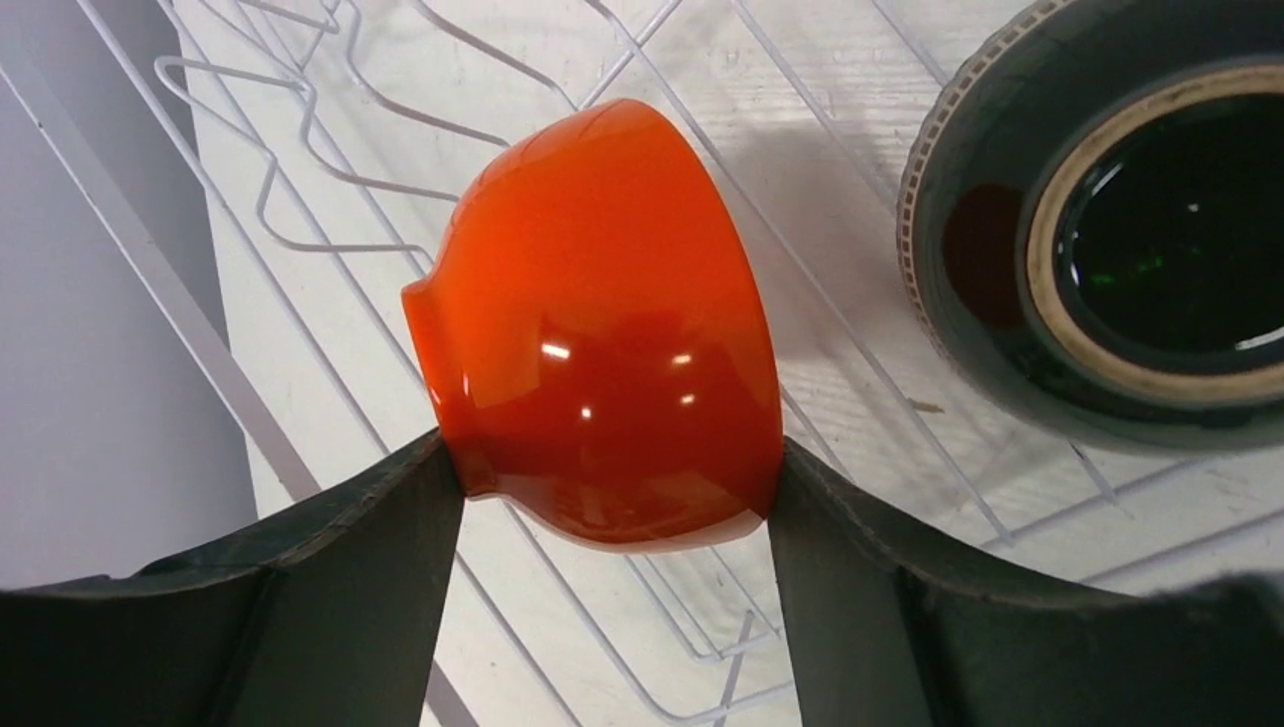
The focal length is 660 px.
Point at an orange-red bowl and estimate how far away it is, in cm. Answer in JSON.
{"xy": [606, 335], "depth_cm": 11.4}
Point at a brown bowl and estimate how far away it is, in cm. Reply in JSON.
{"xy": [1153, 244], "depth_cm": 10.8}
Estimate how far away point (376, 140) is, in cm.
30.3
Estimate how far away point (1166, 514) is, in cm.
19.5
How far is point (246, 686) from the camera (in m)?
0.067
